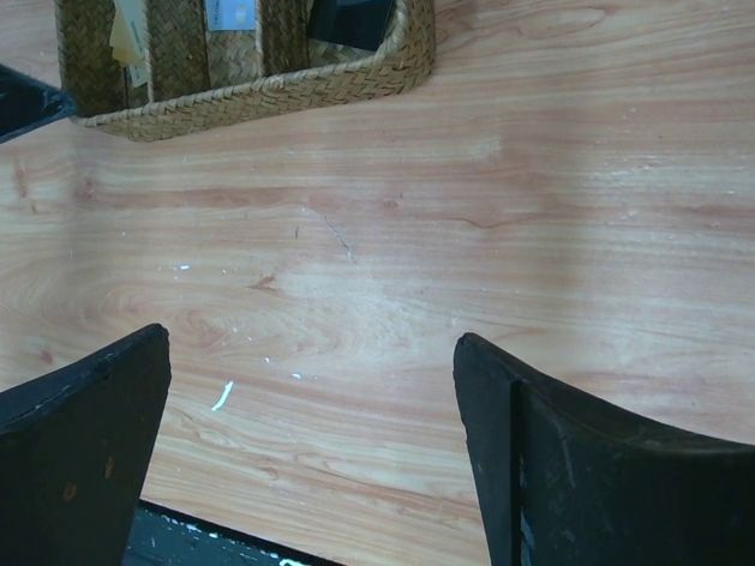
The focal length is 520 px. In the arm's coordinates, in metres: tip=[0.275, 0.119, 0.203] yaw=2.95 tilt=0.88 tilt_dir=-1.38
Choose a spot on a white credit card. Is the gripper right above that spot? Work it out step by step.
White credit card: pixel (228, 14)
Going straight down, the gripper lands at: (450, 281)
Gap right in the image ≈ -0.156 m
Gap up in the image ≈ 0.187 m
Image right, in the arm's axes = (cos(yaw), sin(yaw)) = (cos(2.95), sin(2.95)) = (-0.982, 0.190)
Image up, in the arm's axes = (-sin(yaw), cos(yaw)) = (-0.190, -0.982)
Move = gap right * image right + gap up * image up = -0.156 * (-0.982, 0.190) + 0.187 * (-0.190, -0.982) = (0.118, -0.213) m
Goal = tip + move = (0.275, 0.119) + (0.118, -0.213) = (0.393, -0.094) m
Length of the move = sqrt(0.118^2 + (-0.213)^2) = 0.244 m
Lined up (within 0.02 m)? 0.244 >= 0.02, so no
